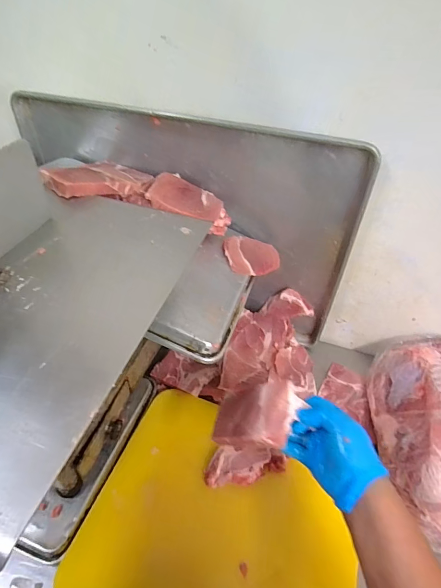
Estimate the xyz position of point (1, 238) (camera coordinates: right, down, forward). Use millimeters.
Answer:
(-256, -65, 414)

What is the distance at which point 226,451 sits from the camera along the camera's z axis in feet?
1.931

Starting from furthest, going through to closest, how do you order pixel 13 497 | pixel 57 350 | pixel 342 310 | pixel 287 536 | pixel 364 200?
pixel 342 310 > pixel 364 200 > pixel 287 536 > pixel 57 350 > pixel 13 497

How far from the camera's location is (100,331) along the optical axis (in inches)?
13.46

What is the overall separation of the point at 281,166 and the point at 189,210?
18.1 centimetres

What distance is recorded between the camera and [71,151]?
73.0 cm

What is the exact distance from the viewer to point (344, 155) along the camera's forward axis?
0.548 meters

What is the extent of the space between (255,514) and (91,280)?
41.9cm

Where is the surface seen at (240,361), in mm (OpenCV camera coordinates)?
(38, 129, 675)

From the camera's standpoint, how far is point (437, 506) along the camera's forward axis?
495 millimetres

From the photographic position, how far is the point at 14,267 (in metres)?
0.405

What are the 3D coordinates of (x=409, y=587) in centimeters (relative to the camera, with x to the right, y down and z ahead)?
(17.3, 26.9, 32.5)

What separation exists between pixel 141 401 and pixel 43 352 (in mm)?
380

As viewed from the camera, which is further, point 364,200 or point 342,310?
point 342,310

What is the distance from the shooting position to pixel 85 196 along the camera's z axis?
523 millimetres

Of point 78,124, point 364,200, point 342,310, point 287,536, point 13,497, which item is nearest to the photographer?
point 13,497

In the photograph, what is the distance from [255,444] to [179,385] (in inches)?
11.35

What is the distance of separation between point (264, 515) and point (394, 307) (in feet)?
1.474

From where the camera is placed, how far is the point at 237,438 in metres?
0.452

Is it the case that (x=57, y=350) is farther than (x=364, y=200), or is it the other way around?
(x=364, y=200)

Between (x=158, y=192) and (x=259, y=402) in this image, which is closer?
(x=259, y=402)

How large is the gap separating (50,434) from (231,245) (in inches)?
16.77

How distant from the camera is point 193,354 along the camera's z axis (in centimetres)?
45.8
